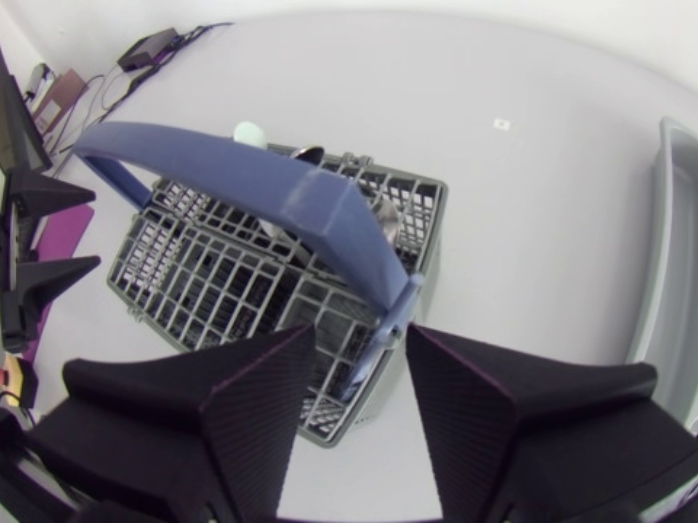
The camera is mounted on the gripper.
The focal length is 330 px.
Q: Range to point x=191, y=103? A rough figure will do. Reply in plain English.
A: Roughly 0.51 m.
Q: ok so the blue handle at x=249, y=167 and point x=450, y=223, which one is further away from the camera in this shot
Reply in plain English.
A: Probably point x=450, y=223.
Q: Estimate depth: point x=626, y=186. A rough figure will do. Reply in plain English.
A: Maybe 0.25 m.
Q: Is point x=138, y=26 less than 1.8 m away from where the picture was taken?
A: yep
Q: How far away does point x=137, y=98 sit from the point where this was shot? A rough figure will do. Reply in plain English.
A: 0.62 m, roughly.
